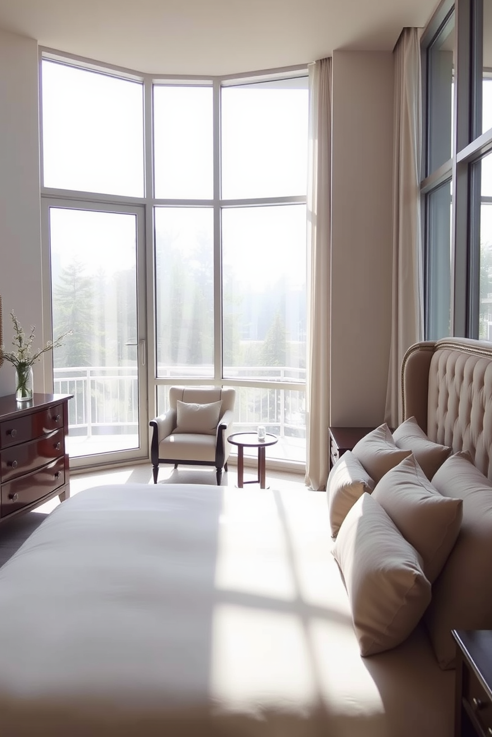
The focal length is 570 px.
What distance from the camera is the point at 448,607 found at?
5.21 feet

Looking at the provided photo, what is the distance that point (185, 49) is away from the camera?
4650 millimetres

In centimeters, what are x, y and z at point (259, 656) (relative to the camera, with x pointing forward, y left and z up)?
(157, -4, -79)

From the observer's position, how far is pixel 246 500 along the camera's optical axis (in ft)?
9.04

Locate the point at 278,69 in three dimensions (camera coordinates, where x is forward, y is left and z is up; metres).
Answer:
(5.10, -0.30, 2.73)

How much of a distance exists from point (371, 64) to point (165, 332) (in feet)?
9.92

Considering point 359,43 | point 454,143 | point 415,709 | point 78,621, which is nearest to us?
point 415,709

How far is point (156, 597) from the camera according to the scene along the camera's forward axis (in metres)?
1.85

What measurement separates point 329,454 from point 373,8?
328 centimetres

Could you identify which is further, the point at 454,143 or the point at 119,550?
the point at 454,143

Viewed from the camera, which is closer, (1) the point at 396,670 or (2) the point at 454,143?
(1) the point at 396,670

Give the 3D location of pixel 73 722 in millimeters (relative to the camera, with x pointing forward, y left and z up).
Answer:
(1386, 411, -847)

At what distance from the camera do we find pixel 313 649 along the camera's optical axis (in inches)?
63.3

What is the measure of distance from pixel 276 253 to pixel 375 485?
3435 mm

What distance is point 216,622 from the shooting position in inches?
67.6

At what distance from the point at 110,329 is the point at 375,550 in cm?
423

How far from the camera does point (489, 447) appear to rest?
2183mm

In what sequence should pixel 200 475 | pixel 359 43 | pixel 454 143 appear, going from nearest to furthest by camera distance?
pixel 454 143 → pixel 359 43 → pixel 200 475

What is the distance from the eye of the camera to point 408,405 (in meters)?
3.23

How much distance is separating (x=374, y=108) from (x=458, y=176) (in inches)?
61.2

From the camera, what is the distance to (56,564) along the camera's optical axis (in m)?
2.05

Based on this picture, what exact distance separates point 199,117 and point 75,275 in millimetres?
1958
